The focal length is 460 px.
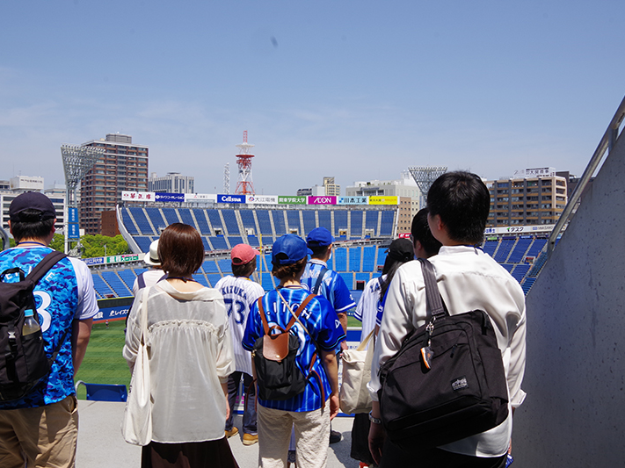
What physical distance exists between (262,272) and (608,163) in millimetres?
37350

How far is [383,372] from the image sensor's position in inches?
61.7

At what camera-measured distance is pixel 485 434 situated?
60.6 inches

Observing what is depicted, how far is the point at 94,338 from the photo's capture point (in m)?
19.0

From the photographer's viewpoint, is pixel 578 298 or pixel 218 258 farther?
pixel 218 258

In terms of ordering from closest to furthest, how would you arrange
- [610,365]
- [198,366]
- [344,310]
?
[610,365] < [198,366] < [344,310]

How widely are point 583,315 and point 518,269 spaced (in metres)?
40.3

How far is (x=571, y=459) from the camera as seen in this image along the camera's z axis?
7.09 ft

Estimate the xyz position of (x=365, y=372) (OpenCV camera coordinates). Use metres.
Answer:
(0.28, 0.74, 2.47)

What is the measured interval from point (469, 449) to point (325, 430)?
124 centimetres

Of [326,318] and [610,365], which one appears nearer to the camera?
[610,365]

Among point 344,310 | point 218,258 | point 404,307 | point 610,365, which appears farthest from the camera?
point 218,258

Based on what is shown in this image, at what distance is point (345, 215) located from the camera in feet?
187

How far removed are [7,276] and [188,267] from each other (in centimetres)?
83

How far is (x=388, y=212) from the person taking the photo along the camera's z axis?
5701cm

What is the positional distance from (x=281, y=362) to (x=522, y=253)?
44.2 metres

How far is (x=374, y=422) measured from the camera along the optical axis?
1810 mm

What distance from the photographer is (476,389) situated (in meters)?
1.35

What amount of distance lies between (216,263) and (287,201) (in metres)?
19.8

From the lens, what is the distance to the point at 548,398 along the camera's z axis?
7.82 ft

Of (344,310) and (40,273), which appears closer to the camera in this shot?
(40,273)

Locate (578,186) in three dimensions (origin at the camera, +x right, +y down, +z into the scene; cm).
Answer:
(139, -25, 241)

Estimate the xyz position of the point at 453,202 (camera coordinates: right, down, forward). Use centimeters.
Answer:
(52, -12, 169)
